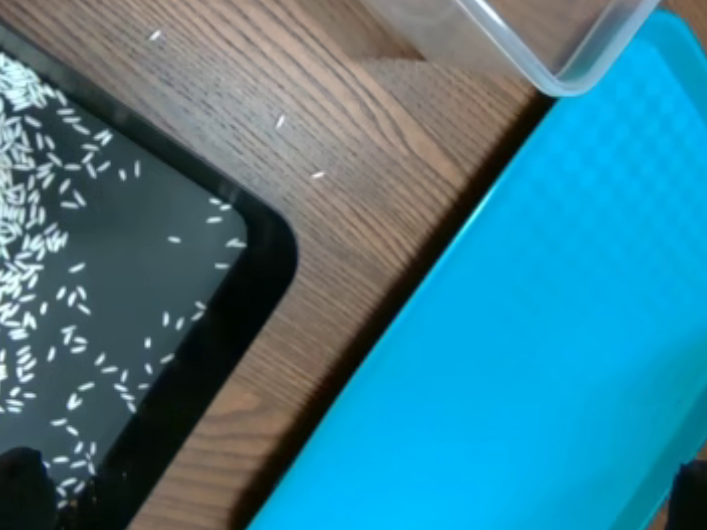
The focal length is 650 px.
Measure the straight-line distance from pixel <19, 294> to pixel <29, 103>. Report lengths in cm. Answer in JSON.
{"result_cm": 7.8}

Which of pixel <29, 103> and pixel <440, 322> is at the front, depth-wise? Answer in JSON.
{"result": "pixel <29, 103>"}

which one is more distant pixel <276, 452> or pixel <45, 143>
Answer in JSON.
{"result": "pixel <276, 452>"}

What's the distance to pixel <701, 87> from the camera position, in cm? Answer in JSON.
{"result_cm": 39.5}

